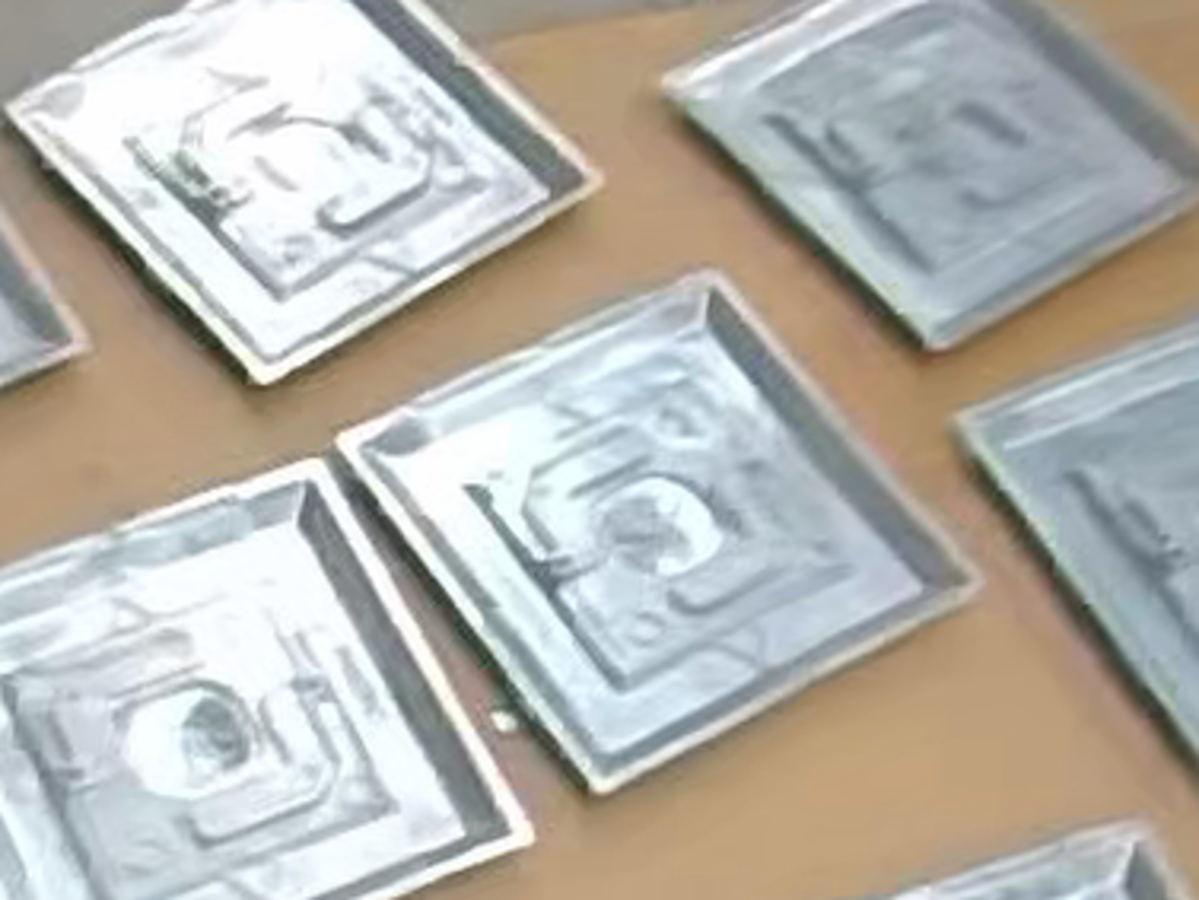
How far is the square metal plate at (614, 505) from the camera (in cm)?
46.5
